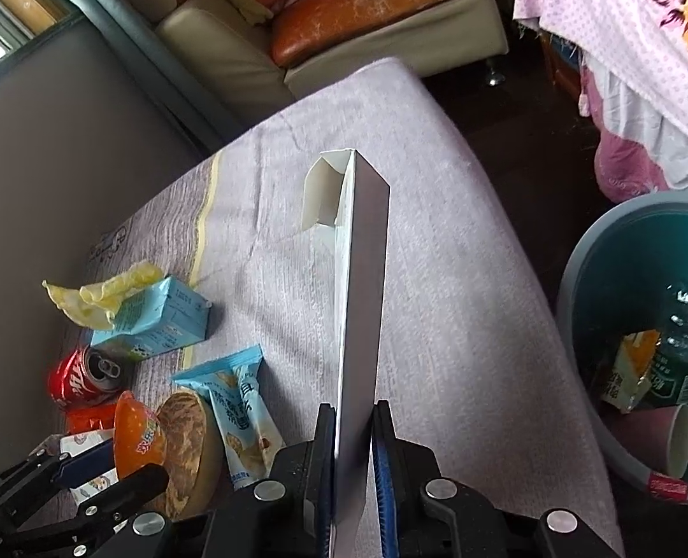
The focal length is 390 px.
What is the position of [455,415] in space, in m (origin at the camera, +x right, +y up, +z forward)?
(0.057, -0.069, 0.184)

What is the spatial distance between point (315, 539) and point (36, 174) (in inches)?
33.95

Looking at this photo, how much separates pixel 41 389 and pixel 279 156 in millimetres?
528

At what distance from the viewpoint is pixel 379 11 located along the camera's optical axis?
854 millimetres

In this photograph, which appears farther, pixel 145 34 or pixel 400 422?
pixel 145 34

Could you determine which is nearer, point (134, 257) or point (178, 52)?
point (134, 257)

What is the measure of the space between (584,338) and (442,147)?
208 mm

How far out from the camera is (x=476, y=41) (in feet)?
3.021

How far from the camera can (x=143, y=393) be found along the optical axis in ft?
1.026

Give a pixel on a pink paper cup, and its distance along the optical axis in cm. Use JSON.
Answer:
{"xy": [671, 439], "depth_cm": 21.1}

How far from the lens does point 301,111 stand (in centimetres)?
43.1

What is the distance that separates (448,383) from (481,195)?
0.133 meters

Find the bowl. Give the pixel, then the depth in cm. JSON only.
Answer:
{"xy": [186, 442], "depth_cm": 21.3}

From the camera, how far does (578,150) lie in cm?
84.2

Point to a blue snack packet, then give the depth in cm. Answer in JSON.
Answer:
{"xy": [238, 410], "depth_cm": 22.7}

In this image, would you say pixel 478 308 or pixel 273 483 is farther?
pixel 478 308

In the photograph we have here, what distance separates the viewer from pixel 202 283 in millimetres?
342

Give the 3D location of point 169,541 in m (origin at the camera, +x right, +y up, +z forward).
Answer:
(-0.035, -0.050, 0.058)

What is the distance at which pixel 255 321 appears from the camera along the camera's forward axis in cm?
28.4

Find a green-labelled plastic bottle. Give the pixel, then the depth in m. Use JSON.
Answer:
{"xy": [685, 346], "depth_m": 0.254}

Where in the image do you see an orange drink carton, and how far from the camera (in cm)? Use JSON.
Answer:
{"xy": [630, 371], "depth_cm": 27.4}

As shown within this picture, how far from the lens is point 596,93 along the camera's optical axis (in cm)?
48.6
